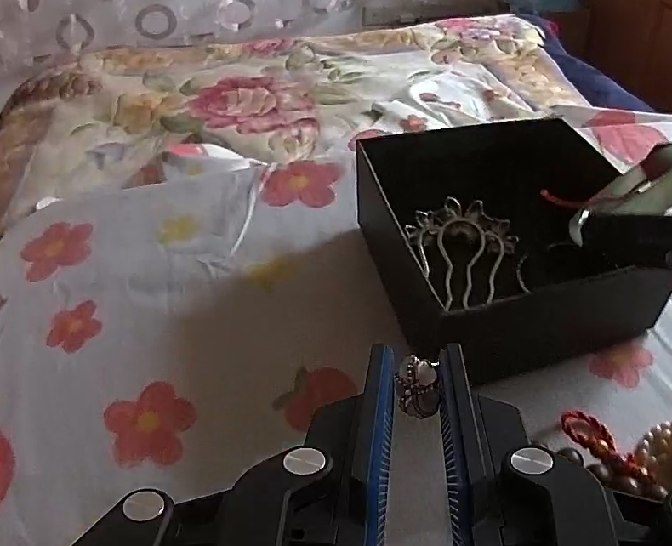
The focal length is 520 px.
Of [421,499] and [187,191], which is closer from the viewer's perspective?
[421,499]

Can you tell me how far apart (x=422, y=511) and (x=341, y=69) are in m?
1.097

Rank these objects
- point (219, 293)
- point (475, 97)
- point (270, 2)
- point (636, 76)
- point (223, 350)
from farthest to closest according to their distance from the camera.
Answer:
point (270, 2)
point (636, 76)
point (475, 97)
point (219, 293)
point (223, 350)

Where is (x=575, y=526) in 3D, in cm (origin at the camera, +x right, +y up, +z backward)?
(3.2, -3.7, -6.3)

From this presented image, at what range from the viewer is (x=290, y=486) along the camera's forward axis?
3.02 inches

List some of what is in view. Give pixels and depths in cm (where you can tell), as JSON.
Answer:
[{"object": "strawberry-print sheet", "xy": [163, 298], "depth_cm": 27.4}, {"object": "red cord", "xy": [589, 435]}, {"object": "small ring", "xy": [418, 383]}]

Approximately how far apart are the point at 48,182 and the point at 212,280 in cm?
66.7

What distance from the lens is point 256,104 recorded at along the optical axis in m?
1.017

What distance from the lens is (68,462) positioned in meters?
0.204

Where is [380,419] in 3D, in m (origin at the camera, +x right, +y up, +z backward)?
(0.008, -0.028, -0.096)

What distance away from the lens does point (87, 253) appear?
0.303 m

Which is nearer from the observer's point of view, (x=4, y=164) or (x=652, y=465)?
(x=652, y=465)

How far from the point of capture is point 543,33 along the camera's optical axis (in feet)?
4.055

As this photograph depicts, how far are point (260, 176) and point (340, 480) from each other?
29.2 cm

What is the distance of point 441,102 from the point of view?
3.243 ft

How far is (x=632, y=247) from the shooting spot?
0.153 meters

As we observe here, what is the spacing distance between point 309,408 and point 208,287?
0.095 meters

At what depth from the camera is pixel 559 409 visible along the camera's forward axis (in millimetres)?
211
